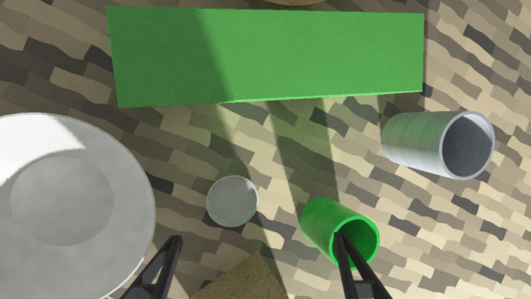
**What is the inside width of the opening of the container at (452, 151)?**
5.7 cm

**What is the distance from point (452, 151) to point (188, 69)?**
27.9 cm

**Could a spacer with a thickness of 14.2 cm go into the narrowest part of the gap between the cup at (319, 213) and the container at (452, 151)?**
no

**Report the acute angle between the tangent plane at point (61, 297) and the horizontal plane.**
60°

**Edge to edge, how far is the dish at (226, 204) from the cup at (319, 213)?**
5.3 cm

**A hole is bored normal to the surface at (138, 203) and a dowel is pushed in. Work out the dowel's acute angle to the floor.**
39°

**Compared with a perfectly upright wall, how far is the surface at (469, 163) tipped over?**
1°

